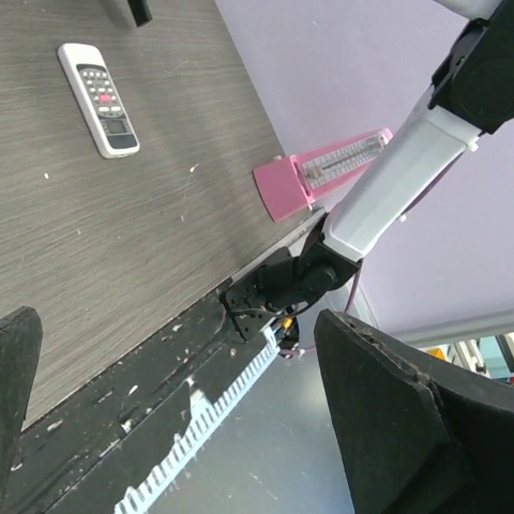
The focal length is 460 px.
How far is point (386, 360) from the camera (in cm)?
9.7
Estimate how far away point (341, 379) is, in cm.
12.4
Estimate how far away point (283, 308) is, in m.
0.655
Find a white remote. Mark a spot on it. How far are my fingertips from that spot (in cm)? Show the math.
Where the fingertips would meet: at (184, 315), depth ≈ 14.9 cm
White remote: at (89, 77), depth ≈ 50.8 cm
Forward = object depth - fingertip depth = 50.8 - 14.9 = 35.9 cm
Right of the fingertips ≈ -11.3 cm
Down from the fingertips ≈ -21.7 cm
Straight-line distance = √(forward² + right² + down²) = √(35.9² + (-11.3)² + (-21.7)²) = 43.4 cm
